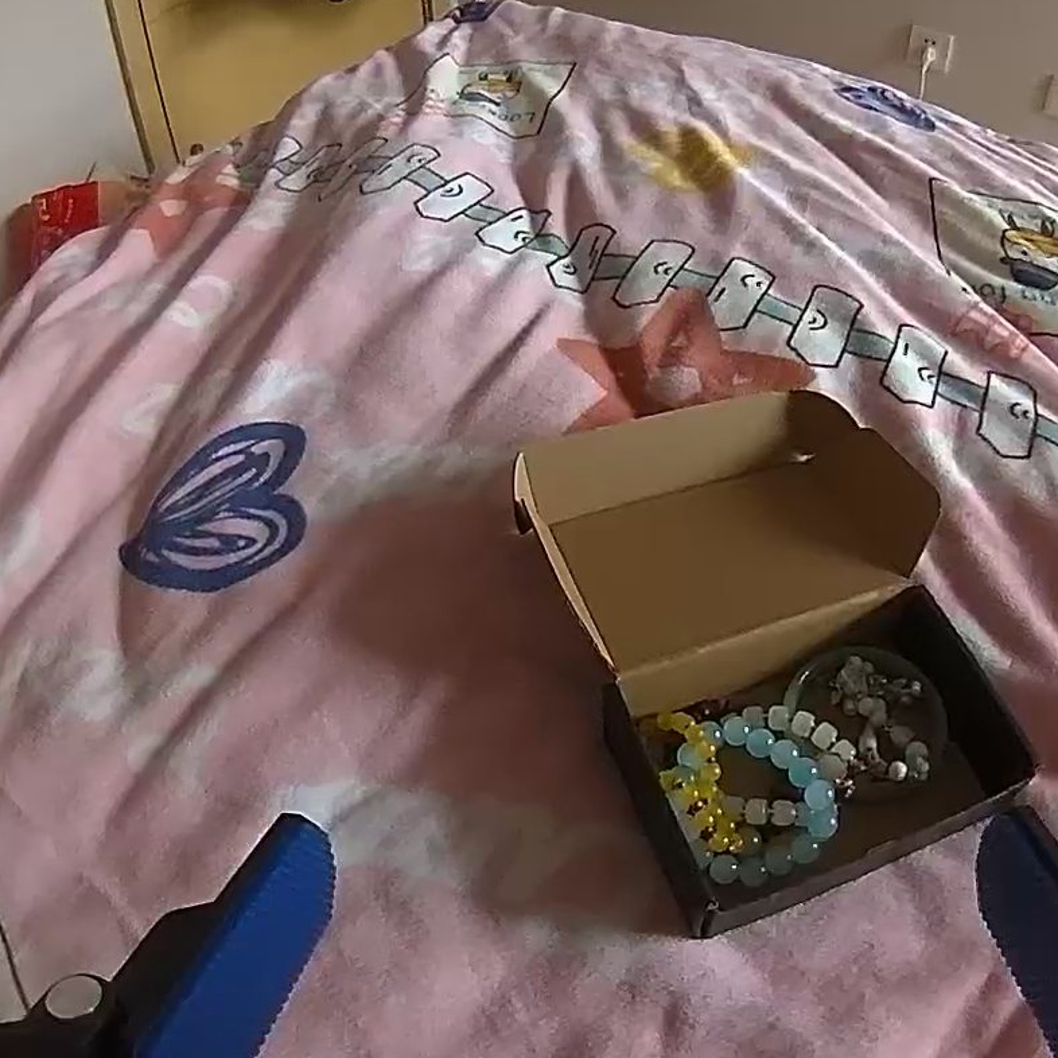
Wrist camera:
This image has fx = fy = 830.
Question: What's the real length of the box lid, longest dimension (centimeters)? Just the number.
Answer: 17.4

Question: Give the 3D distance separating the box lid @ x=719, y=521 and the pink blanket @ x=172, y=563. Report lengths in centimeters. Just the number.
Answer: 27.9

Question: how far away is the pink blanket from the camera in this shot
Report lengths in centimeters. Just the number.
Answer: 37.5

